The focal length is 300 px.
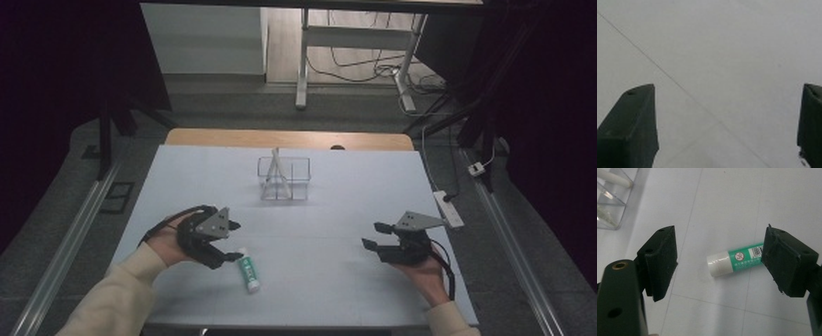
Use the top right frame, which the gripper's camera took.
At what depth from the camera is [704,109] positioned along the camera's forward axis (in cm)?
18.1

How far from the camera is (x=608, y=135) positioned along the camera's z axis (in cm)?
7.1

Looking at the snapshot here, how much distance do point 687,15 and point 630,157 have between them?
0.598 feet

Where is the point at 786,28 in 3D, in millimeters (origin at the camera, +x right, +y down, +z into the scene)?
(58, -42, 229)

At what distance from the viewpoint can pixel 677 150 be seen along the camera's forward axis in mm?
164

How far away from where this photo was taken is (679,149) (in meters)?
0.16

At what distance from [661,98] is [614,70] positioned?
0.04m

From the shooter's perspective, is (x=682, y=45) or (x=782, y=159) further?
(x=682, y=45)

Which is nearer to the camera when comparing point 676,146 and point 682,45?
point 676,146

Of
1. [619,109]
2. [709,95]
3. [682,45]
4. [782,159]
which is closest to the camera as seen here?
[619,109]

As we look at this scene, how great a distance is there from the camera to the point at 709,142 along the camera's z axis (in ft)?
0.55

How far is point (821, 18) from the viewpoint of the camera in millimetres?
235

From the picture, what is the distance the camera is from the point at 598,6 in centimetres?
25.2

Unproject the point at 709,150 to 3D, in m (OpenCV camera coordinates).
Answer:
(0.000, 0.037, 0.164)

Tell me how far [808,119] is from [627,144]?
0.06 meters

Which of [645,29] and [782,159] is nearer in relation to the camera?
[782,159]

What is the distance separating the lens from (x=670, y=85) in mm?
194

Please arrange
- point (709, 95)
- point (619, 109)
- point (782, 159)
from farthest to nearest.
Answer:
1. point (709, 95)
2. point (782, 159)
3. point (619, 109)

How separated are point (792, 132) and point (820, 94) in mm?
82

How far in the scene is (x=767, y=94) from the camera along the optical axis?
18.9cm

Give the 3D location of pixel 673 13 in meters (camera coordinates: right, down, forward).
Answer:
(-0.029, -0.057, 0.243)

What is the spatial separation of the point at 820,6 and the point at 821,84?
84 millimetres

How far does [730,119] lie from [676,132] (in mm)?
33
